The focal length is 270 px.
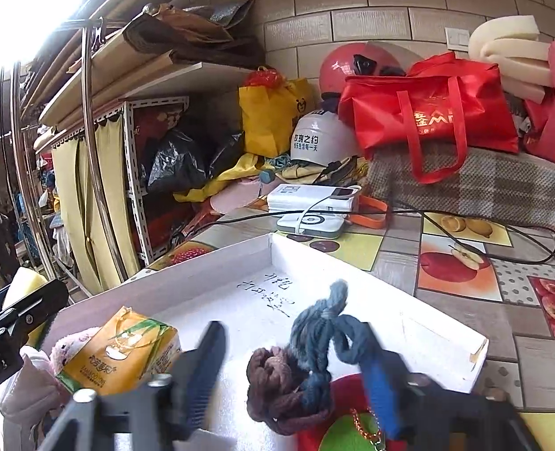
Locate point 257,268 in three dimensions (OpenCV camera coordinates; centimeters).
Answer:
(-2.2, 4.8, 30.3)

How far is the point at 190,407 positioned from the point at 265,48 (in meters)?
1.150

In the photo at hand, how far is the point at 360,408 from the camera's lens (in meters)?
0.097

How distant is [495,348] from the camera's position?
15.8 cm

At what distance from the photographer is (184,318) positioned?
0.782 feet

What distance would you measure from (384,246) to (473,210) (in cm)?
32.1

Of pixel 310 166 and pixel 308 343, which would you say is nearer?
pixel 308 343

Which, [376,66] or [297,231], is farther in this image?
[376,66]

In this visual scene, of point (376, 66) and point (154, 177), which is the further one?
point (154, 177)

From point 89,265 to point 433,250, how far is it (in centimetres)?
153.7

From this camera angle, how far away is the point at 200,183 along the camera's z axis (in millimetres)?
859

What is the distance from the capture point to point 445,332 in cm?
15.2

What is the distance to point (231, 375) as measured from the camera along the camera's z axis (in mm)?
175

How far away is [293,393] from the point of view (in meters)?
0.098

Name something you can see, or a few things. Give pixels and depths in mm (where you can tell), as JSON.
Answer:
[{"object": "yellow tissue pack", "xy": [124, 354], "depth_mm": 122}, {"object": "black cable", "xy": [472, 248]}, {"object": "box", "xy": [204, 266], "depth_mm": 270}, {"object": "red apple plush", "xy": [350, 448], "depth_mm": 80}, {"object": "white power bank", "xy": [315, 208], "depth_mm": 425}]

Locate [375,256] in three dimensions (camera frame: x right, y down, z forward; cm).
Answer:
(12.2, 3.8, 32.5)

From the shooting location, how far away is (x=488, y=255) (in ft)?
0.960

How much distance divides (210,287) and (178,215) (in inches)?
33.76
